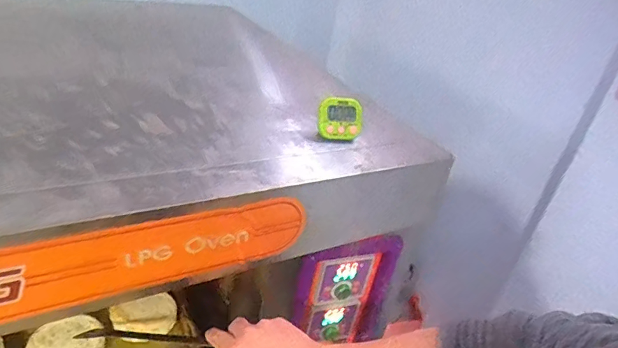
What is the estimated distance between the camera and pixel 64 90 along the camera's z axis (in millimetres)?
649

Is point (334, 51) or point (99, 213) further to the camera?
point (334, 51)

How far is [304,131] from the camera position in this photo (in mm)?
679

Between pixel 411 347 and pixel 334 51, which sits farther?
pixel 334 51

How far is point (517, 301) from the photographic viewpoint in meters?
1.262

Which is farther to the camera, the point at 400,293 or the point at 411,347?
the point at 400,293

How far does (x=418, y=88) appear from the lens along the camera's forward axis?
1.136 metres

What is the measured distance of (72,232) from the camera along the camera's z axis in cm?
44.2

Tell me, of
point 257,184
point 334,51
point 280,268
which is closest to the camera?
point 257,184

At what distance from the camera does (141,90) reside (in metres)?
0.687

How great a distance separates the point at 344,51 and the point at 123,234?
110.9cm

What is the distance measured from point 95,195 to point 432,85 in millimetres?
807

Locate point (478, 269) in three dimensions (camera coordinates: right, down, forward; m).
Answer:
(0.470, 0.266, 1.285)

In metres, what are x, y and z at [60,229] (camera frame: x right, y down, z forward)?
(-0.234, 0.052, 0.435)

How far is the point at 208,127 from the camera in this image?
25.05 inches

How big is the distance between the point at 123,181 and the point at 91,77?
0.287 metres

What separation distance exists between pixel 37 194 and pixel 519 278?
1136 mm

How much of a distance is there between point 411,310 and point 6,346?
1.011 m

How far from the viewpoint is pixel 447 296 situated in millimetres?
1398

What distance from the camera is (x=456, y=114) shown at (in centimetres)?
103.6

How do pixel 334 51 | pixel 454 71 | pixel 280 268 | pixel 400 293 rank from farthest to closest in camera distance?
1. pixel 334 51
2. pixel 400 293
3. pixel 454 71
4. pixel 280 268

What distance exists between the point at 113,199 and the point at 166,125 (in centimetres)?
17.2

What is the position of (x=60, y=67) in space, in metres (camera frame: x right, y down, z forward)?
(-0.390, -0.166, 0.725)
